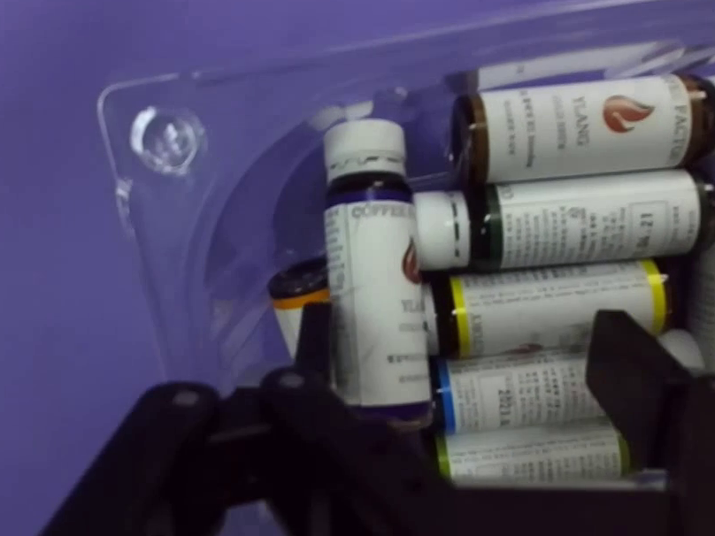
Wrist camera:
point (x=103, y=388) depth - 21 centimeters
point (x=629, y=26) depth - 17 centimeters
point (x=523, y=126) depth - 16 centimeters
